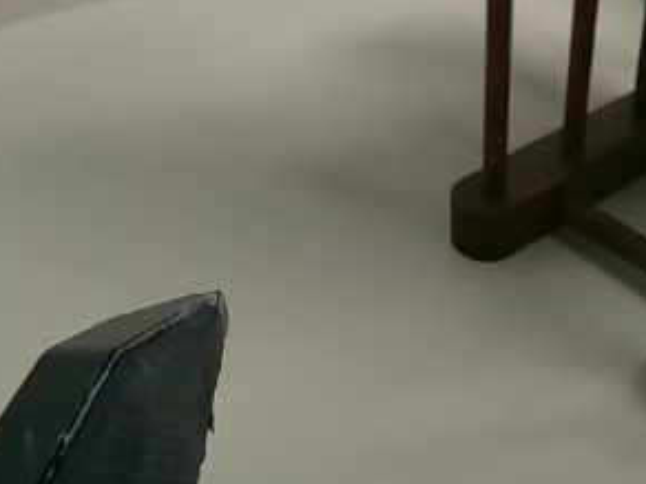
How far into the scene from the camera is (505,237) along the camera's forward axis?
268 millimetres

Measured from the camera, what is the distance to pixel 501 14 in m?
0.24

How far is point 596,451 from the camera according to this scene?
20.7 cm

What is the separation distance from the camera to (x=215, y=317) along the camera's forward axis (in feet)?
0.34

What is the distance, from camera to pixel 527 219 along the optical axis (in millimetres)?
272

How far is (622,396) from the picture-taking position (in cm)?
22.1

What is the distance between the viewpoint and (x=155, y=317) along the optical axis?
0.09 metres

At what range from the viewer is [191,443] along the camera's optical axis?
0.305 feet

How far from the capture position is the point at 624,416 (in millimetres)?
216

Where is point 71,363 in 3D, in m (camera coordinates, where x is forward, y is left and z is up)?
(0.078, 0.021, -0.010)
